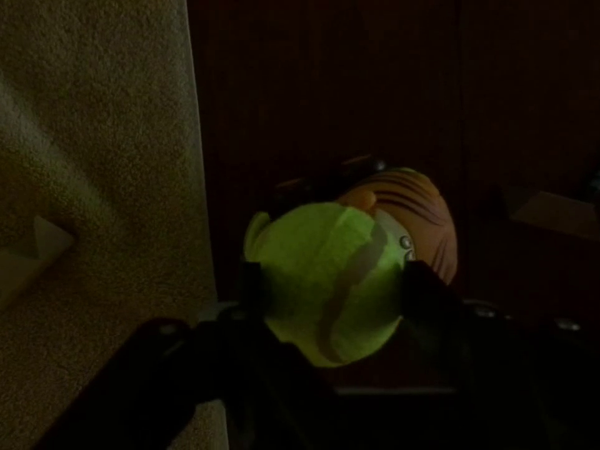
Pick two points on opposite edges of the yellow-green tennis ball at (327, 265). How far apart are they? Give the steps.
Actual size ≈ 6.0 cm
Opposite edges: (316, 203), (345, 364)
Apparent size = √((345 − 316)² + (364 − 203)²) = 164 px
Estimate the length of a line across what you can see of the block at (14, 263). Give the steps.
Actual size ≈ 2.3 cm
Opposite edges: (1, 250), (32, 281)
Apparent size = √((32 − 1)² + (281 − 250)²) = 44 px
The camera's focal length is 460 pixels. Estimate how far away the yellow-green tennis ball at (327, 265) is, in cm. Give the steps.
Depth = focal length × actual size / apparent size = 460 × 6.0 / 164 = 16.8 cm
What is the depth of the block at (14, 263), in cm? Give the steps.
Depth = focal length × actual size / apparent size = 460 × 2.3 / 44 = 24.0 cm
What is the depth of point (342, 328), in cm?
16.1
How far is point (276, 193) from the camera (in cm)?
28.2
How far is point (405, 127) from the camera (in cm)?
28.9
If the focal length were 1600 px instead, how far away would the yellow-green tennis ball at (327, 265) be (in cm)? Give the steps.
Depth = focal length × actual size / apparent size = 1600 × 6.0 / 164 = 58.5 cm
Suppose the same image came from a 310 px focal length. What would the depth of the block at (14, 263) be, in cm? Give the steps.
Depth = focal length × actual size / apparent size = 310 × 2.3 / 44 = 16.2 cm
